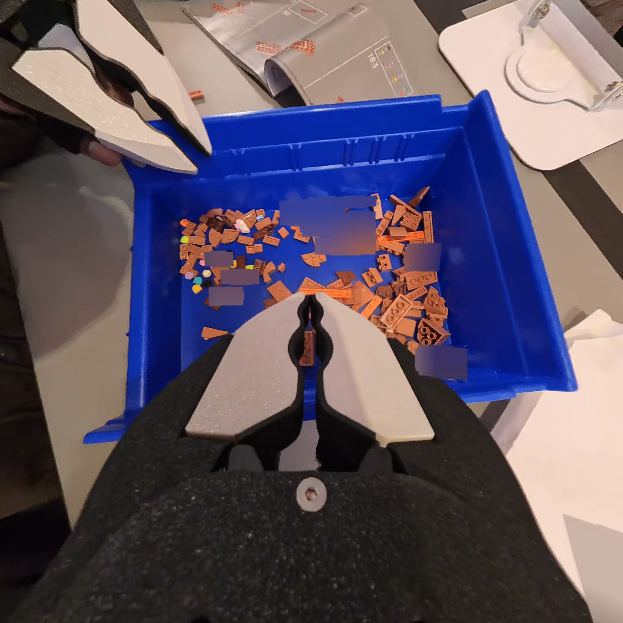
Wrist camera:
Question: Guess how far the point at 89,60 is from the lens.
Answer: Approximately 16.1 centimeters.

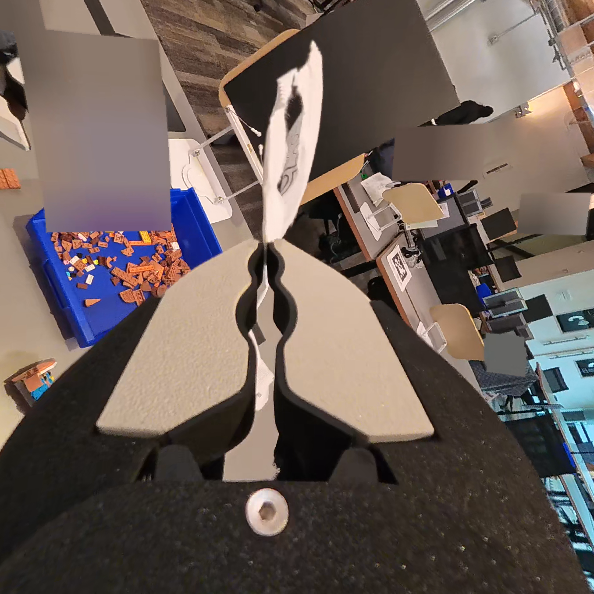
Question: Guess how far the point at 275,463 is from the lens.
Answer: Approximately 86.4 centimeters.

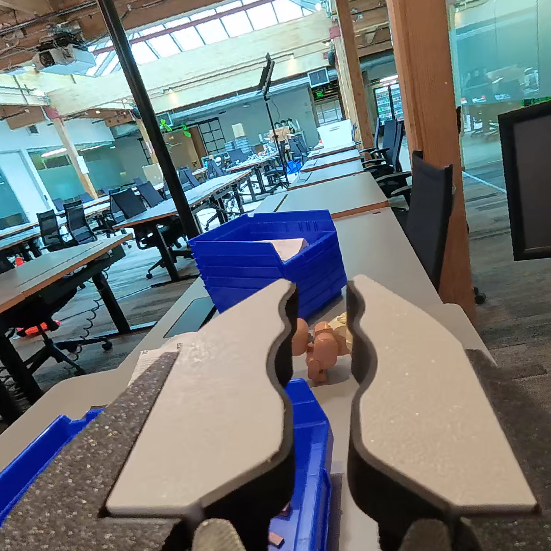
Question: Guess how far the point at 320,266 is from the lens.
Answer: Approximately 94.0 centimeters.

